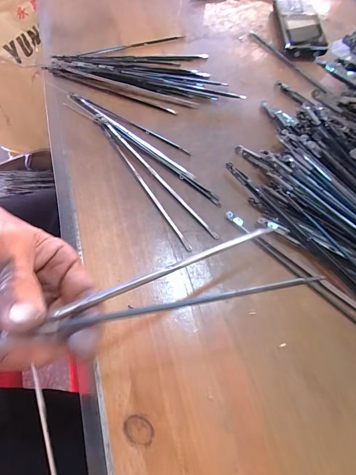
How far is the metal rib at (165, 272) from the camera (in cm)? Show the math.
Edge pixels: (47, 319), (275, 226)
True size ≈ 15.7 cm
Size in pixels = √((275 - 47)² + (319 - 226)²) = 246 px
Focal length ≈ 290 px
Depth = focal length · true size / size in pixels = 290 · 15.7 / 246 = 18.5 cm
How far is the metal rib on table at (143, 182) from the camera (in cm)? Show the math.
Edge pixels: (102, 125), (189, 252)
True size ≈ 15.6 cm
Size in pixels = √((189 - 102)² + (252 - 125)²) = 154 px
Depth = focal length · true size / size in pixels = 290 · 15.6 / 154 = 29.4 cm
